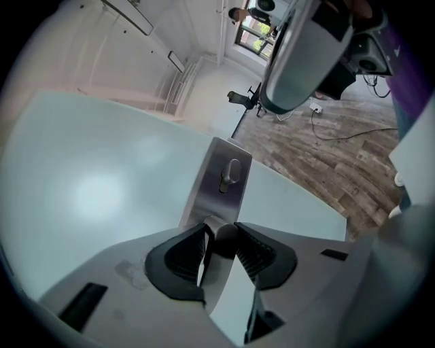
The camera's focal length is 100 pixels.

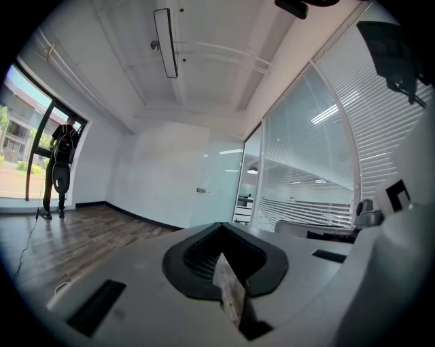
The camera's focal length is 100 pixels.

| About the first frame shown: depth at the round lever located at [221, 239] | 0.08 metres |
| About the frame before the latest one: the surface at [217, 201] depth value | 0.12 metres |
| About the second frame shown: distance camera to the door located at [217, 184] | 2.09 metres |
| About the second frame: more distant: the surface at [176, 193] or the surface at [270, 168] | the surface at [176, 193] |
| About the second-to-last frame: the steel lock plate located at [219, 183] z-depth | 0.13 metres |
